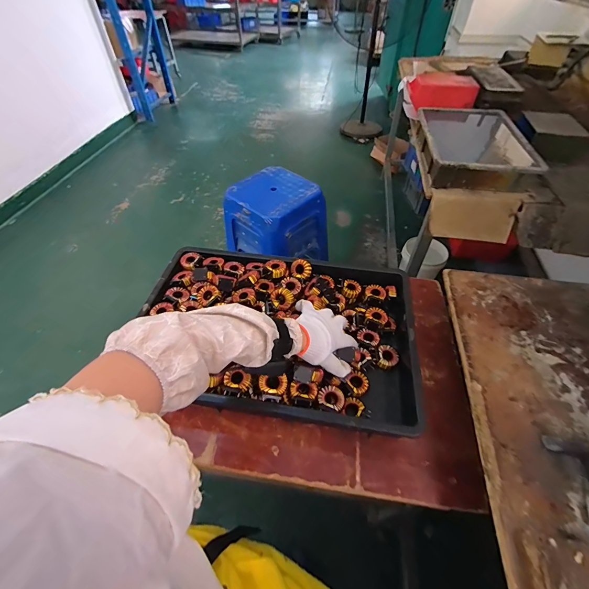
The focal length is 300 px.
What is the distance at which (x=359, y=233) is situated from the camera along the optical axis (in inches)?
79.42

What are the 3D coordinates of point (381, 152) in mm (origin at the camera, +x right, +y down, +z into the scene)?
(722, -1180, 2515)

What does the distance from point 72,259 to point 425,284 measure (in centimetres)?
212.9

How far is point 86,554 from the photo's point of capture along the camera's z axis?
123 millimetres

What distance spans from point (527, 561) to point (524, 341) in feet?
1.118

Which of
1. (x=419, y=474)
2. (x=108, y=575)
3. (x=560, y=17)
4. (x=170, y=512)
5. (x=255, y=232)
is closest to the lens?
(x=108, y=575)

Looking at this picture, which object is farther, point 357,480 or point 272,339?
point 357,480

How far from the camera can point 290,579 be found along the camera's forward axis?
17.35 inches

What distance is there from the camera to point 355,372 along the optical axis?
588 mm

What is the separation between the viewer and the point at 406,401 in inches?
21.68

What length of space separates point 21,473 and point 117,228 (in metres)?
2.308

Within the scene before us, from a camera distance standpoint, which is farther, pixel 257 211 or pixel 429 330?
pixel 257 211

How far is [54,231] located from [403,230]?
2.322 meters

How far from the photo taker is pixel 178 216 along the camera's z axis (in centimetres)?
223.0

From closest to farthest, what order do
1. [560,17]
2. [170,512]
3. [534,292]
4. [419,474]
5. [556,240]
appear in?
[170,512], [419,474], [534,292], [556,240], [560,17]

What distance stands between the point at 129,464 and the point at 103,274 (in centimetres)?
215.8

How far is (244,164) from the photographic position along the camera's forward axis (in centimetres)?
266.7

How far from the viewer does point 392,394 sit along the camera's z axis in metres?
0.565

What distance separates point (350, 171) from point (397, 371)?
8.081 feet

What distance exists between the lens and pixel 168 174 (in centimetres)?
251.3

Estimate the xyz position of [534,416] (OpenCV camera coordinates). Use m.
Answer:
(0.371, 0.189, 0.467)

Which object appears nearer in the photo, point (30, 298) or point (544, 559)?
point (544, 559)

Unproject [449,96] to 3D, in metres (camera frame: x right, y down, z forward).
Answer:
(0.563, -0.721, 1.099)
